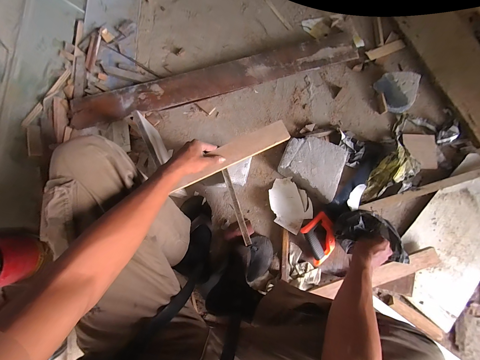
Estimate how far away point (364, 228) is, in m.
0.54
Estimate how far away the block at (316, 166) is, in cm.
71.4
